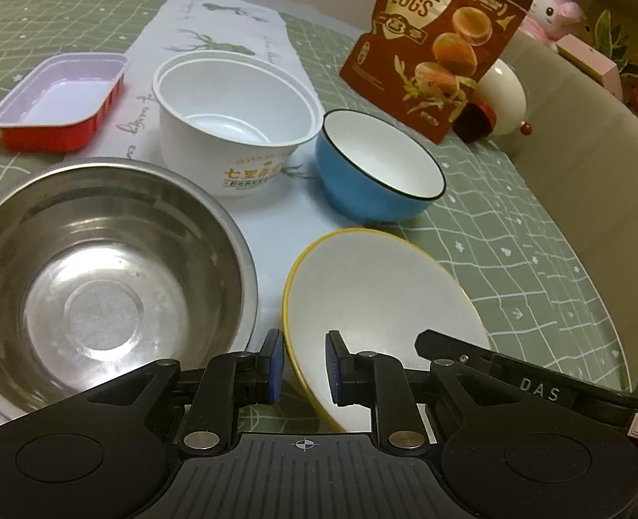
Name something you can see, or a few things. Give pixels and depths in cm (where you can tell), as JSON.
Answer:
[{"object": "blue bowl", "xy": [377, 167]}, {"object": "white paper bowl", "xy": [233, 120], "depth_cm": 34.0}, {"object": "cream ornament", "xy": [503, 102], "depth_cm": 62.0}, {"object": "red tray", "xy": [61, 102], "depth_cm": 27.4}, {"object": "steel bowl", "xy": [98, 274], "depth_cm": 19.6}]

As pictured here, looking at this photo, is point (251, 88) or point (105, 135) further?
point (251, 88)

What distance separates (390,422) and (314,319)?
0.132 metres

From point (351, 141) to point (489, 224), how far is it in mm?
244

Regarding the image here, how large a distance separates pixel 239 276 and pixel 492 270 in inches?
13.12

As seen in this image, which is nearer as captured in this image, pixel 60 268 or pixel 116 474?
pixel 116 474

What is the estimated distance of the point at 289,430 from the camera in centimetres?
18.5

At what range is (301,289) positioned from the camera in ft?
0.621

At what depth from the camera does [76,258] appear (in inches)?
7.59

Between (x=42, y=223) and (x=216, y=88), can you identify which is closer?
(x=42, y=223)

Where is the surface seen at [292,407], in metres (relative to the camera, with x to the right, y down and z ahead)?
(-0.015, 0.088, 0.195)

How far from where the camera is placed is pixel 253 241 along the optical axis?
0.886 feet

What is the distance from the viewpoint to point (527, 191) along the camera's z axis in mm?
675

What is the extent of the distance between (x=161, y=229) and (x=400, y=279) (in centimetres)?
16.2

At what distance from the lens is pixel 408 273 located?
23.0 cm

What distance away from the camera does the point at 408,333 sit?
0.226 m

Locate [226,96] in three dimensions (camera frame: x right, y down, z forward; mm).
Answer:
(-93, -166, 319)

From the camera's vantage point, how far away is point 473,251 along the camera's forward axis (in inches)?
15.89
